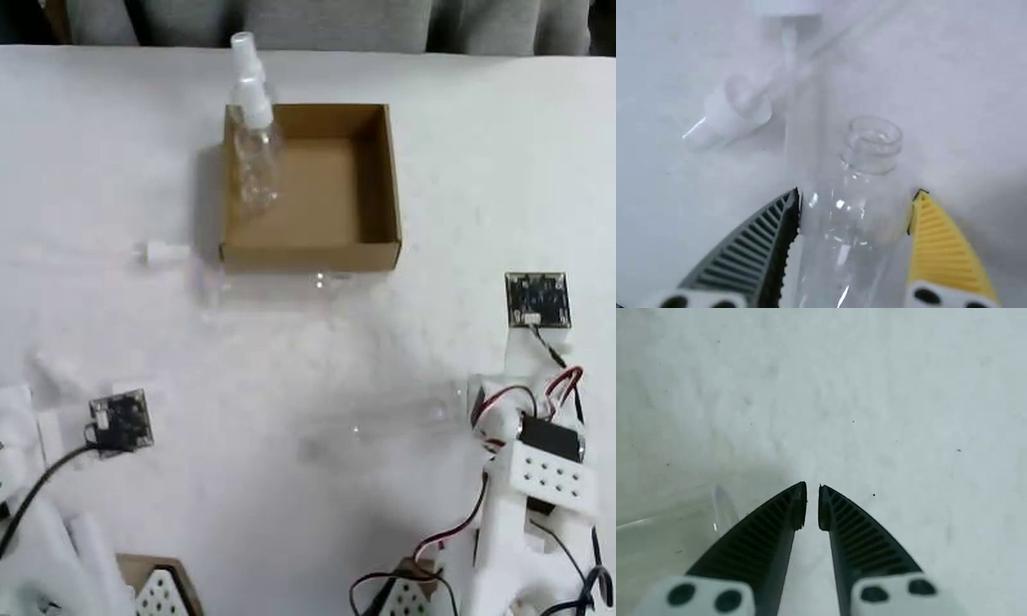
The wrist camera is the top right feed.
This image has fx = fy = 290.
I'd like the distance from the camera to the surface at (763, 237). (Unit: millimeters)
About 101 mm.
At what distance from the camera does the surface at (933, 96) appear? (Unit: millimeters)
About 102 mm.
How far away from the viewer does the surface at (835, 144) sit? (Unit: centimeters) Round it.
About 13 cm.
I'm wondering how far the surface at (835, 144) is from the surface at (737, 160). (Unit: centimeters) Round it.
About 6 cm.
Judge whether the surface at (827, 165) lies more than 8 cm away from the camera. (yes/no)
Yes.
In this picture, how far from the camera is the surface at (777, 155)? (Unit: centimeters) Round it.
About 15 cm.
